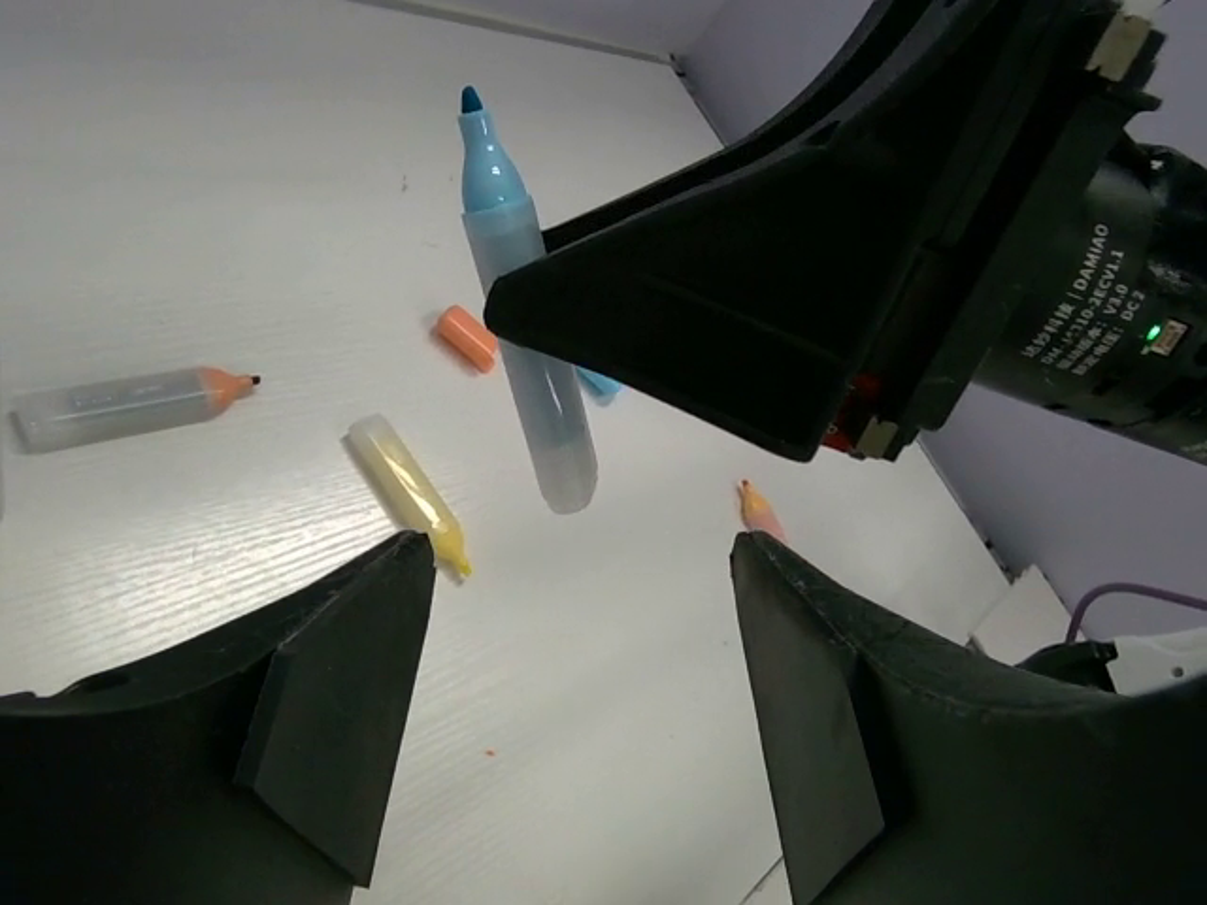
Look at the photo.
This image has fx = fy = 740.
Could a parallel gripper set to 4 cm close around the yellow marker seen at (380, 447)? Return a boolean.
True
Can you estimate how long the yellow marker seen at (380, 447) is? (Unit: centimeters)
10.2 cm or so.
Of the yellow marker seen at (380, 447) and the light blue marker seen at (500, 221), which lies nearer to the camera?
The light blue marker, it seems.
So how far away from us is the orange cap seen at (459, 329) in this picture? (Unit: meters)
That's 0.465 m.
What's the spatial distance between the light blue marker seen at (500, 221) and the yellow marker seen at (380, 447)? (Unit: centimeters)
That's roughly 26.2 cm.
